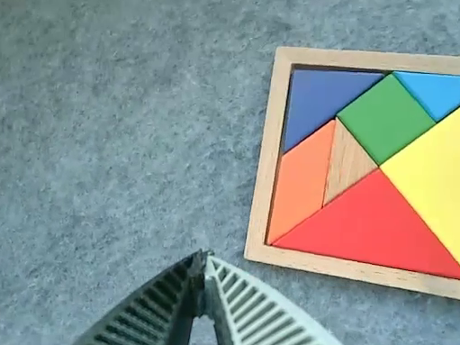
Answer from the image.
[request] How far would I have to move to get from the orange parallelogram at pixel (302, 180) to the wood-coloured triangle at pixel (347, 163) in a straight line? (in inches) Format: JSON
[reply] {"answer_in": 1}
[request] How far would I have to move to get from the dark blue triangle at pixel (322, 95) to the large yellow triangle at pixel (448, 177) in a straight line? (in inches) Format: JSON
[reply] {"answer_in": 3}
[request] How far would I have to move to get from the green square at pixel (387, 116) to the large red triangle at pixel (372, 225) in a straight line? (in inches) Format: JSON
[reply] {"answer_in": 2}
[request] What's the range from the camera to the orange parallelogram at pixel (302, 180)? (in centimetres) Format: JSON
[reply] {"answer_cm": 22}
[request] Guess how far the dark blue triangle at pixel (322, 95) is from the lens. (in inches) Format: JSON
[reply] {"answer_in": 9}
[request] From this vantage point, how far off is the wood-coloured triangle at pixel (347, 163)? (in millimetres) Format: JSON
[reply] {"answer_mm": 213}
